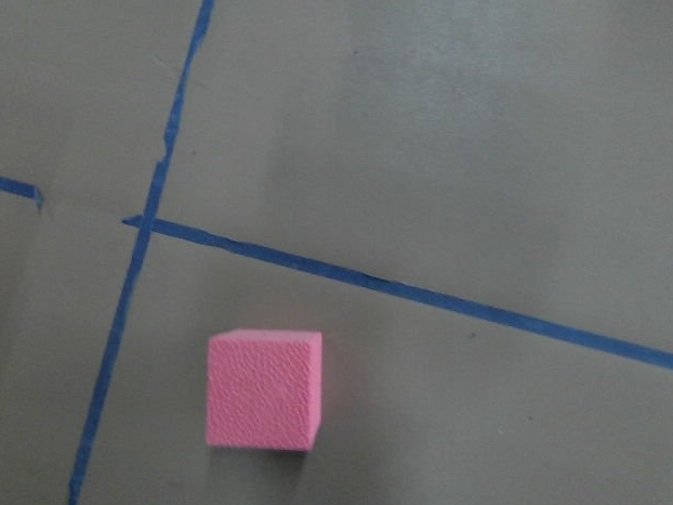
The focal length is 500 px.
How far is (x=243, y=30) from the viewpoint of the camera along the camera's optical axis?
365 mm

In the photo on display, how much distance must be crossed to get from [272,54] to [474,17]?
0.147 meters

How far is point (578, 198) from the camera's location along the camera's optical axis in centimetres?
34.2

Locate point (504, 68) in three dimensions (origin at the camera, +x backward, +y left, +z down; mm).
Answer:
(-350, -118, -129)

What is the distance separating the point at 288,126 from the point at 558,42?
7.80 inches

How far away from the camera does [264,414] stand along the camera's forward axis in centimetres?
28.6

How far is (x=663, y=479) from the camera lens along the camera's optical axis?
1.079 feet

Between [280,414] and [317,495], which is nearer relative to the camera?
[280,414]

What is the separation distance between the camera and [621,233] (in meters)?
0.339

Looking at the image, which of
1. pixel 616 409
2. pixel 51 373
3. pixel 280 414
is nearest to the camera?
pixel 280 414

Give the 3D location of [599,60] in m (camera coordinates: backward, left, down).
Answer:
(-0.346, -0.183, -0.133)

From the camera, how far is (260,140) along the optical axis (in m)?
0.360

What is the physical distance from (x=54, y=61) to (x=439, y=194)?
0.304 m

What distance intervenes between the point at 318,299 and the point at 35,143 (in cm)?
24.3

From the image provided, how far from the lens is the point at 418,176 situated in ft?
1.149

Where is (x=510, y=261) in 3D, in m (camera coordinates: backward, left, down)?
(-0.343, -0.119, 0.006)

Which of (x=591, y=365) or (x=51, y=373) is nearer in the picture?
(x=591, y=365)

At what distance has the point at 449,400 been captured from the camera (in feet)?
1.118

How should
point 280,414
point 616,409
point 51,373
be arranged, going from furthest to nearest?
1. point 51,373
2. point 616,409
3. point 280,414

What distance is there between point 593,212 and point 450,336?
12.8 cm

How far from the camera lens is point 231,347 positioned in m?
0.288

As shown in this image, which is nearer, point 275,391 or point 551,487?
point 275,391

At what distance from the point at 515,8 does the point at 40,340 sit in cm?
41.6
